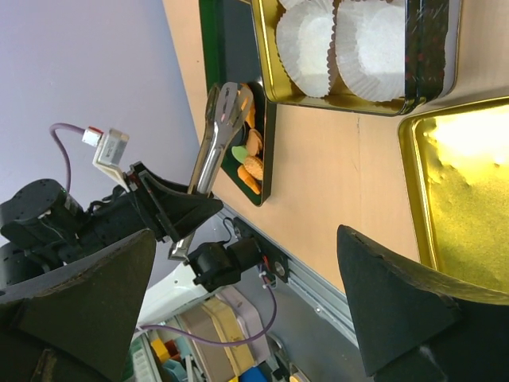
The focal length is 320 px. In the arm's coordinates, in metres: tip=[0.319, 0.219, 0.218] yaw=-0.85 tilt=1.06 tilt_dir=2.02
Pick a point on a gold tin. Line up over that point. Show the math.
Gold tin: pixel (455, 147)
Where the gripper would land: (474, 139)
Offset right in the picture ≈ -0.011 m
Offset up in the picture ≈ -0.011 m
Picture right, in the arm's axes = (cos(yaw), sin(yaw)) = (cos(-0.85), sin(-0.85)) = (0.660, -0.751)
Picture up, in the arm's axes = (-sin(yaw), cos(yaw)) = (0.751, 0.660)
Move = offset right × picture right + offset up × picture up = -0.011 × (0.660, -0.751) + (-0.011) × (0.751, 0.660) = (-0.016, 0.001) m
Target = tip + move = (0.319, 0.219) + (-0.016, 0.001) = (0.303, 0.220) m
Distance to move = √((-0.016)² + 0.001²) = 0.016 m
Lined up before moving (within 0.02 m)? 0.016 < 0.02, so yes
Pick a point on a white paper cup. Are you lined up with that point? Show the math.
White paper cup: pixel (370, 25)
Where the gripper would land: (474, 139)
Offset right in the picture ≈ -0.101 m
Offset up in the picture ≈ 0.062 m
Picture right, in the arm's axes = (cos(yaw), sin(yaw)) = (cos(-0.85), sin(-0.85)) = (0.660, -0.751)
Picture up, in the arm's axes = (-sin(yaw), cos(yaw)) = (0.751, 0.660)
Move = offset right × picture right + offset up × picture up = -0.101 × (0.660, -0.751) + 0.062 × (0.751, 0.660) = (-0.020, 0.117) m
Target = tip + move = (0.319, 0.219) + (-0.020, 0.117) = (0.299, 0.336) m
Distance to move = √((-0.020)² + 0.117²) = 0.119 m
Lined up (within 0.02 m)? 0.119 ≥ 0.02, so no
